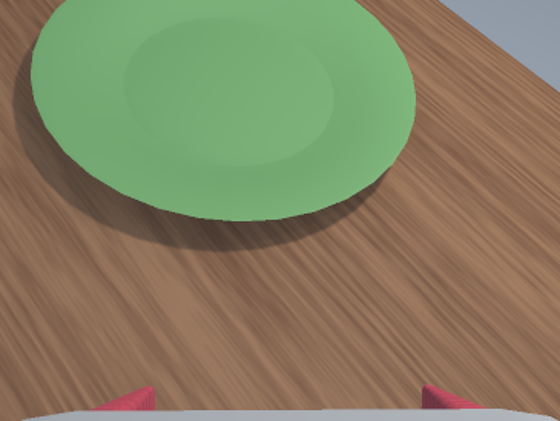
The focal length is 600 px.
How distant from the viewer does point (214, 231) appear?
328mm

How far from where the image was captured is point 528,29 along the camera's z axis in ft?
6.334

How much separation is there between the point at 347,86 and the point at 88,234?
19.3 centimetres

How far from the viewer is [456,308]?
321mm

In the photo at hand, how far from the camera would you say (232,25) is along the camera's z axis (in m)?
0.424

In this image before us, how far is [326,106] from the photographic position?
39.0 centimetres

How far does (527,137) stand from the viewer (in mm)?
406

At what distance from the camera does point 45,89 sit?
1.128 feet

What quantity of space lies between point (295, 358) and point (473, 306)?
0.343 feet

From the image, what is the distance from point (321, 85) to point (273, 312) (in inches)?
6.70

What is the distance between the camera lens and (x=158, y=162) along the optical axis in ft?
1.112

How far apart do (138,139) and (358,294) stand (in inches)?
6.08

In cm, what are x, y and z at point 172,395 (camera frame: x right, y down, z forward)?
(-4.9, 8.4, 27.5)

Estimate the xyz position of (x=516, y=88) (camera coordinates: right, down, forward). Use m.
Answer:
(0.175, -0.090, 0.435)
